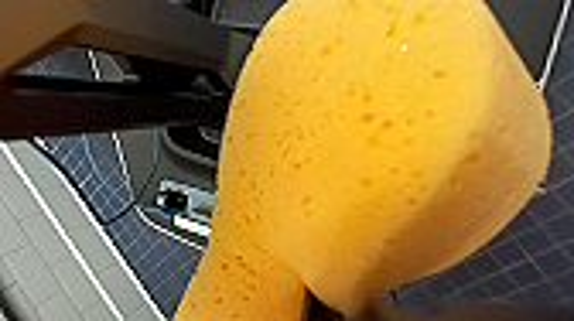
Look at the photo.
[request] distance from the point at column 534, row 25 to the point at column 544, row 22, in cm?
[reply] 0.9 centimetres
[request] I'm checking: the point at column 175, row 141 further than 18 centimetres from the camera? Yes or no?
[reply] yes
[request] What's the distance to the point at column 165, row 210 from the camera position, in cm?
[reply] 44.7 centimetres
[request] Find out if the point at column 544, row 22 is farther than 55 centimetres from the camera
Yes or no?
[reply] no
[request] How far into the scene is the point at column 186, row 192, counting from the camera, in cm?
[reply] 44.7 centimetres
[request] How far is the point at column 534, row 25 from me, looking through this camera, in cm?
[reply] 29.8 centimetres
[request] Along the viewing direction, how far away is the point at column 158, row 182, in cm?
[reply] 46.3 centimetres
